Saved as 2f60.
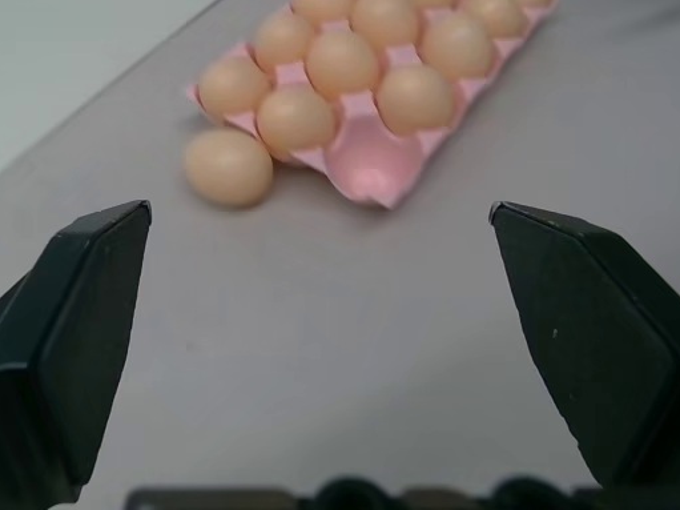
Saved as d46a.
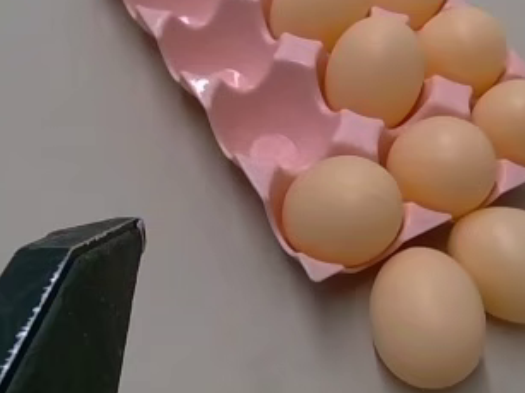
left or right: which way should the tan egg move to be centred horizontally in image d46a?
left
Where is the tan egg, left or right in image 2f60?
left
